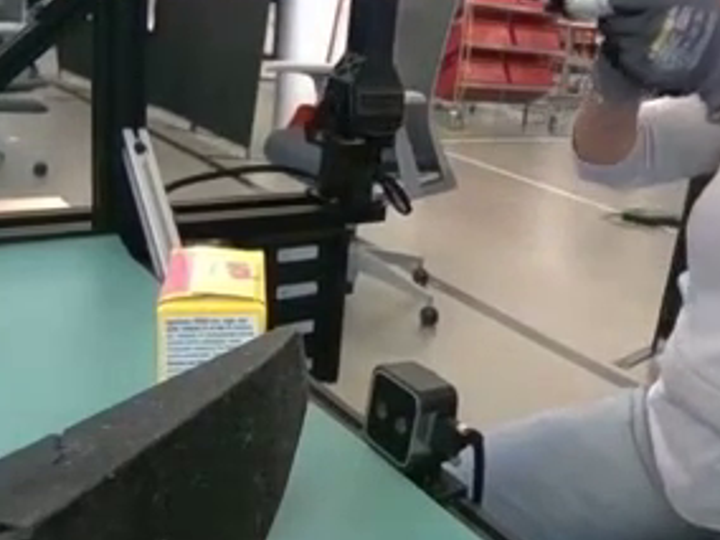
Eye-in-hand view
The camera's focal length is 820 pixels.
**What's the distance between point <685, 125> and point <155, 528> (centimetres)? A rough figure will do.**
That's roughly 69 centimetres.

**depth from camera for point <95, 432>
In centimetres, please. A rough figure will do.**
About 8 centimetres from the camera.

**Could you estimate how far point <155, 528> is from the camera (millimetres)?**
80 millimetres or so.

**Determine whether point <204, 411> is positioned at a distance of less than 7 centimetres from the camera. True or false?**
false

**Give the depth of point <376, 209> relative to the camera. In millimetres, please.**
Approximately 977 millimetres.

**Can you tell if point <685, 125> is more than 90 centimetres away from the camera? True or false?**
false

